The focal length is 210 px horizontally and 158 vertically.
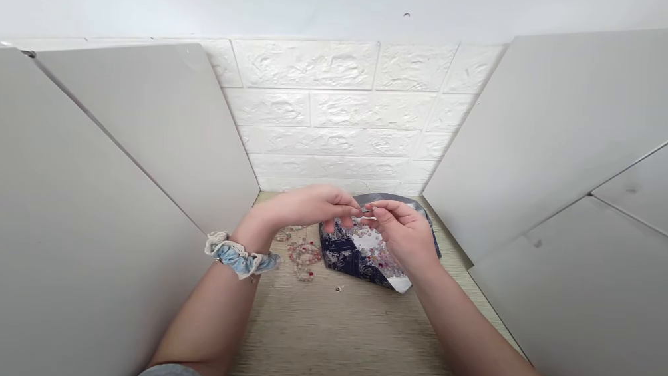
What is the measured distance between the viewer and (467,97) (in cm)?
34.5

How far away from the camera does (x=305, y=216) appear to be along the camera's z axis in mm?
203

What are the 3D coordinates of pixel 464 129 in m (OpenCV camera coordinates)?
(0.212, -0.127, 0.365)

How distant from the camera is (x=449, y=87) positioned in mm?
333

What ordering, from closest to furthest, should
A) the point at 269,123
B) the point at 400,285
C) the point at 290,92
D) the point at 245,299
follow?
the point at 245,299
the point at 400,285
the point at 290,92
the point at 269,123

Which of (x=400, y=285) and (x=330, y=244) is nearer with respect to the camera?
(x=400, y=285)

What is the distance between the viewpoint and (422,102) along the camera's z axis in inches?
13.78

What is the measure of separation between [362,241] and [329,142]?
0.254 meters

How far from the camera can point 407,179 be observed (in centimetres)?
48.5

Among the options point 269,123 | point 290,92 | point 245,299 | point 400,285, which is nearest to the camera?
point 245,299

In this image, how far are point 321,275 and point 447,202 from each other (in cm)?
28.9

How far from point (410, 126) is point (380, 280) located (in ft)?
1.101

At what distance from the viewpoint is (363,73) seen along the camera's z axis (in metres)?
0.318

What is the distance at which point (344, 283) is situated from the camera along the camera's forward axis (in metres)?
0.315

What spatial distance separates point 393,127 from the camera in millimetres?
385

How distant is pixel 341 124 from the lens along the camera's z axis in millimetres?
380

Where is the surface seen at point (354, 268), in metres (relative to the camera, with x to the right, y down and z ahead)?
(0.032, 0.166, 0.321)

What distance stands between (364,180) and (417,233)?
272 mm

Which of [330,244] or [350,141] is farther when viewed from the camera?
[350,141]

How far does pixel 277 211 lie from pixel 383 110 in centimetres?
29.0

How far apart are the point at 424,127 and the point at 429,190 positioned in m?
0.178

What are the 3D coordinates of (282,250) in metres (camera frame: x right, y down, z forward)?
(-0.091, 0.147, 0.361)

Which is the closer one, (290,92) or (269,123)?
(290,92)
